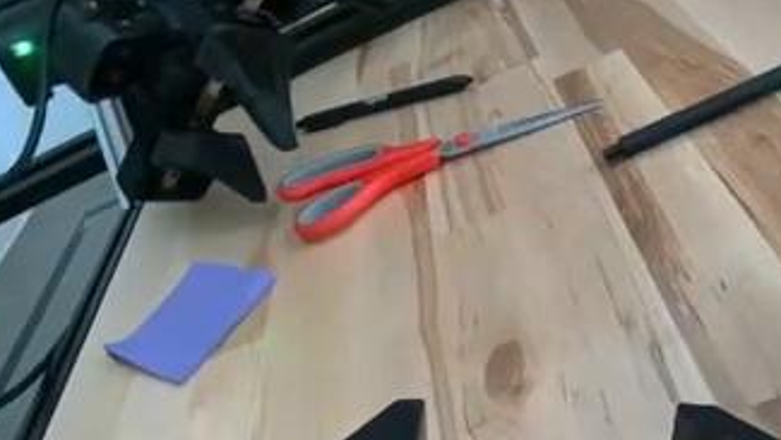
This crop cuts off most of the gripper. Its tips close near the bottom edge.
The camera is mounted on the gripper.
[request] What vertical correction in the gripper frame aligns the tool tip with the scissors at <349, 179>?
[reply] 3.9 cm down
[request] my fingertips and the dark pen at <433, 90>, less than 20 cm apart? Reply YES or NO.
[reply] NO
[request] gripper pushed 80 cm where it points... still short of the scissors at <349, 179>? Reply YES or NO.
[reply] NO
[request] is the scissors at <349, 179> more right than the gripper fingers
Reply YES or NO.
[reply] NO
